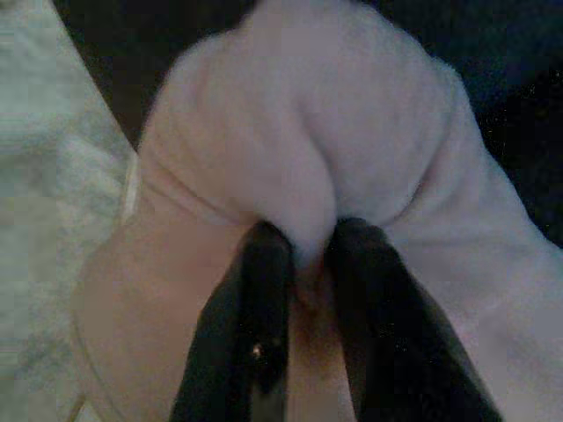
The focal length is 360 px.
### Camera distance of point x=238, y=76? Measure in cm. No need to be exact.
8 centimetres

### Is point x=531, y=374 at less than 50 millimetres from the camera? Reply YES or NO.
NO

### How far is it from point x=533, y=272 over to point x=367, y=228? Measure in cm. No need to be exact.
6 centimetres

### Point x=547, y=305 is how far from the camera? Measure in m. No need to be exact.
0.10 metres

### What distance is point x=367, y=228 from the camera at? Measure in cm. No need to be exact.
8 centimetres

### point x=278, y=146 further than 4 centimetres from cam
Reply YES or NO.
YES

